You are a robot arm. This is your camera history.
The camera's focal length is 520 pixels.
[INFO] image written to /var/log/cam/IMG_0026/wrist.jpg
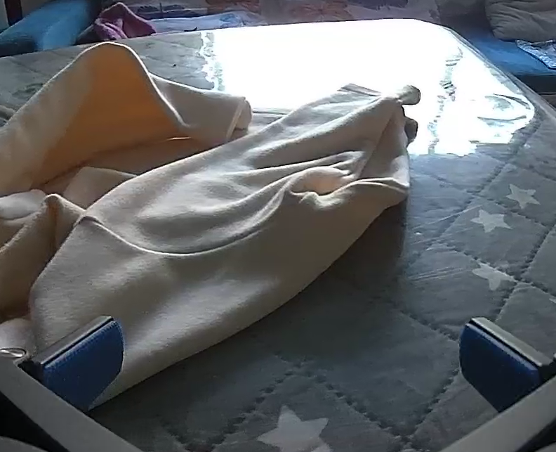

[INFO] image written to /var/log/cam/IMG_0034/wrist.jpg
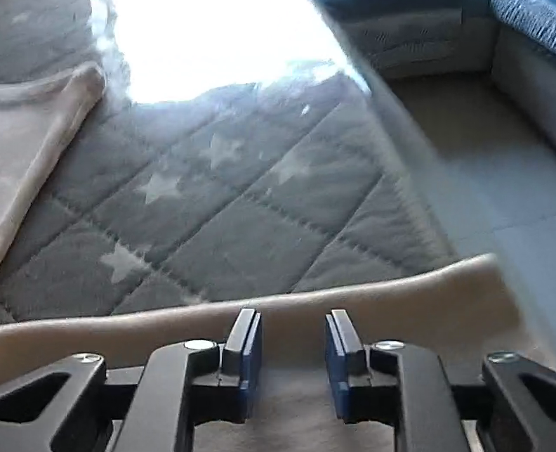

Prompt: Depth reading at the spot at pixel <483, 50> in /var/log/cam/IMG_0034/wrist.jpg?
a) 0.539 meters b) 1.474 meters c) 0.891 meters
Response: b

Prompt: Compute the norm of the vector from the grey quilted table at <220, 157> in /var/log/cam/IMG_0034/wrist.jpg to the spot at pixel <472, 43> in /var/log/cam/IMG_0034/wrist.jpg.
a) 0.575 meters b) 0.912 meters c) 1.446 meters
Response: c

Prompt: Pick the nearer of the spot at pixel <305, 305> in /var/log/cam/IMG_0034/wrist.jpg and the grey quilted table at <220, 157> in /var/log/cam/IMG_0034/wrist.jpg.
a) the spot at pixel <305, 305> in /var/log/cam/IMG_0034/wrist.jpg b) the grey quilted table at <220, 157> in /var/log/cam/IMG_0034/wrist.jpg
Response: a

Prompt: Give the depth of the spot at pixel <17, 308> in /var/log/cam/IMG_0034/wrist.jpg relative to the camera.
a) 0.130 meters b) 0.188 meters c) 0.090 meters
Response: b

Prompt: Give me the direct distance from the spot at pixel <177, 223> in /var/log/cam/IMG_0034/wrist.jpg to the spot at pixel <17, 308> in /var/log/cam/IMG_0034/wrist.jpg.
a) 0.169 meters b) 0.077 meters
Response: b

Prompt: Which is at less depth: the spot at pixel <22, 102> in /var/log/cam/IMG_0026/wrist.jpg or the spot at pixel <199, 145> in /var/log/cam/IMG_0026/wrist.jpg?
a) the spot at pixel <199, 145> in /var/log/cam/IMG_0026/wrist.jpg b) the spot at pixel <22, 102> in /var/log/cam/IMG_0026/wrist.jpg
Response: a

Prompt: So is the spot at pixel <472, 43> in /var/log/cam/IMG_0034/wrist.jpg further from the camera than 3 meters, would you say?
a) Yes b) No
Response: b

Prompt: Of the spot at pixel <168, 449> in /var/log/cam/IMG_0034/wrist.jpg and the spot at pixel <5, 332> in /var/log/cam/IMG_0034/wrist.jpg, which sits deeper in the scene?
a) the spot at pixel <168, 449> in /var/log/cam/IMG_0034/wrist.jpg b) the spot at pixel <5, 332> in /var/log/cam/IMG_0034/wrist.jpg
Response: b

